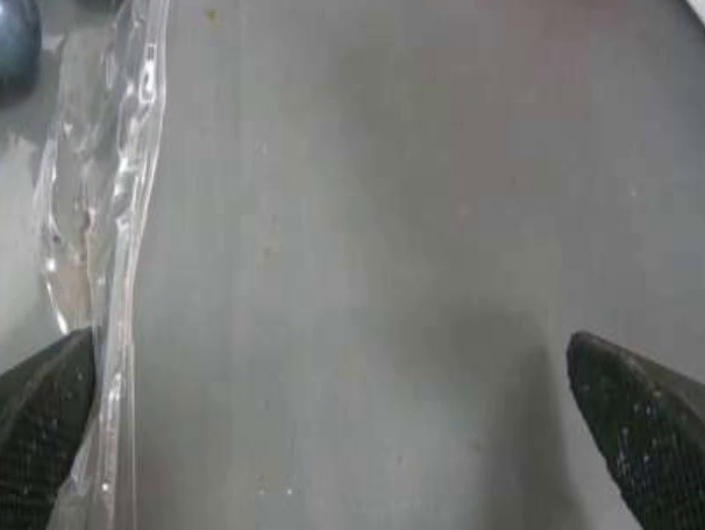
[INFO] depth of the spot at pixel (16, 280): 5.1 inches
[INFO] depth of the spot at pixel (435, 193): 6.3 inches
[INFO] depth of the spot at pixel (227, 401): 5.1 inches
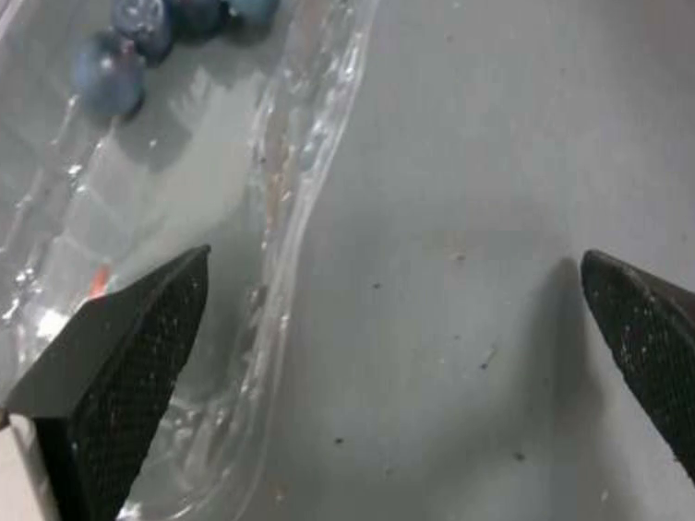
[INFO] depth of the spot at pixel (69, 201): 5.8 inches
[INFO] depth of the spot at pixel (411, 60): 6.2 inches
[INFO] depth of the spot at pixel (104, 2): 6.5 inches
